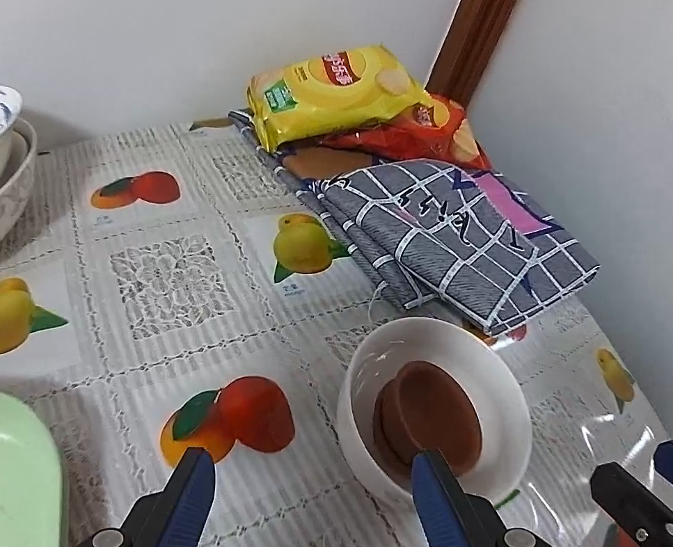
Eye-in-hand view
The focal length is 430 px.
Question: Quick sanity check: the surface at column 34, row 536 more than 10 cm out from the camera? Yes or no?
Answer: yes

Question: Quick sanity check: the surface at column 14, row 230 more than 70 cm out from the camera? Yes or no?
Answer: no

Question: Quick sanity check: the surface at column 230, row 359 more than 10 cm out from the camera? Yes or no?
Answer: yes

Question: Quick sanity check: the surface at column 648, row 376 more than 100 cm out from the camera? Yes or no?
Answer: no

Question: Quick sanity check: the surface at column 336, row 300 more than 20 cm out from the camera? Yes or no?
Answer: yes

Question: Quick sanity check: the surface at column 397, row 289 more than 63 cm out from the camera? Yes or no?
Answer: no

